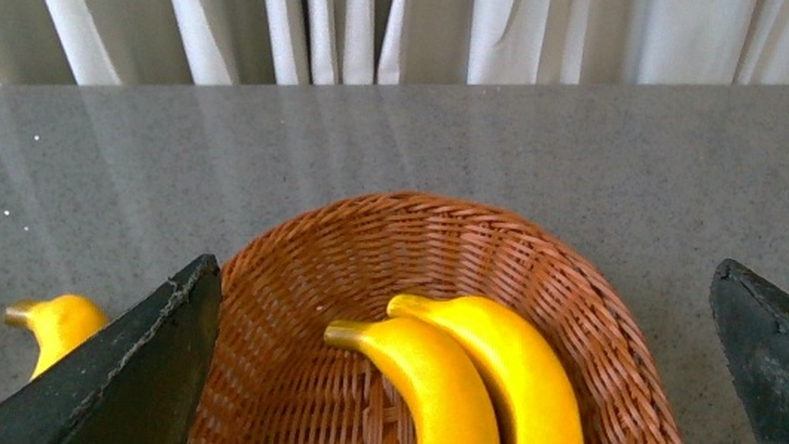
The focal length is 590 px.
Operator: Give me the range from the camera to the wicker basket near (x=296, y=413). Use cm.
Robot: 32.2 cm
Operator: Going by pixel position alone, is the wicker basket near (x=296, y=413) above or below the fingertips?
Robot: below
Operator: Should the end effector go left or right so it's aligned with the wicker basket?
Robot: left
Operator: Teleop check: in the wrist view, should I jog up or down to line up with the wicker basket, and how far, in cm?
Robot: 22.0 cm down
